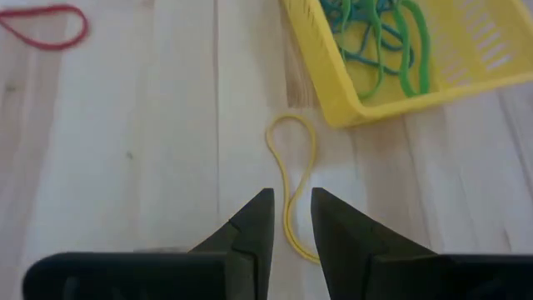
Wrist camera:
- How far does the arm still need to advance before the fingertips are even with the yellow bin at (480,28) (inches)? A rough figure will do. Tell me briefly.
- I'd say 3 inches.
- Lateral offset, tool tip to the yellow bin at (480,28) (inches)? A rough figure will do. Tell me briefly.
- 4 inches right.
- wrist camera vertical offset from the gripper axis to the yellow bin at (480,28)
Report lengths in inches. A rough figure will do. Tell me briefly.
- 3 inches up.
